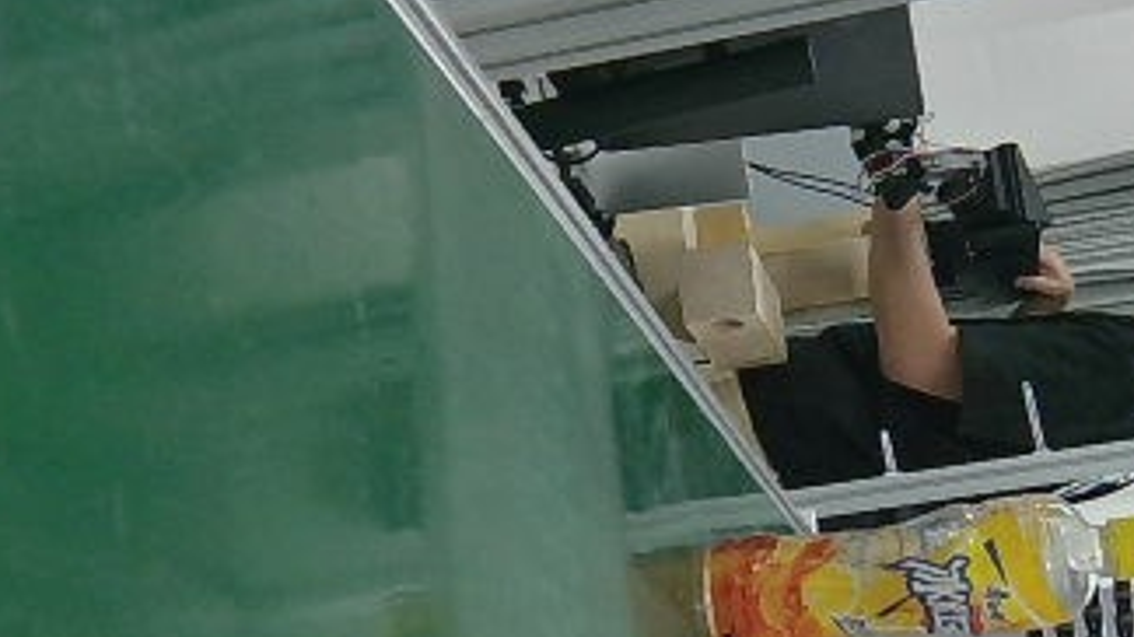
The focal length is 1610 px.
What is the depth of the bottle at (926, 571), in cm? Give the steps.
True size: about 5.9 cm
Opposite edges: (920, 519), (934, 630)
Size in the image = sqrt((934 - 920)^2 + (630 - 519)^2) = 112 px
Distance = focal length * true size / size in the image = 1610 * 5.9 / 112 = 84.8 cm
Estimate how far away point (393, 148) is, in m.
0.415
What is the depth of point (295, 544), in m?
0.318
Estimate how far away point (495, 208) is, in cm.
50.4
